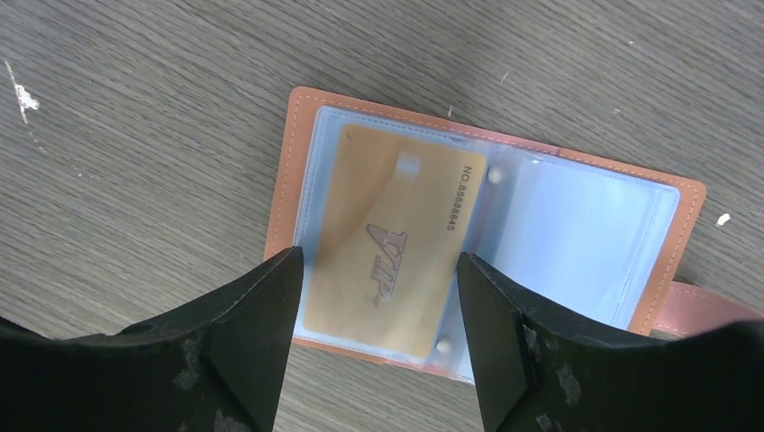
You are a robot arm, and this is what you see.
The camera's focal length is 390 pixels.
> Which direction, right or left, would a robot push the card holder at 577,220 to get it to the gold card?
left
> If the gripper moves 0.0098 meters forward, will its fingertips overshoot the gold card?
no
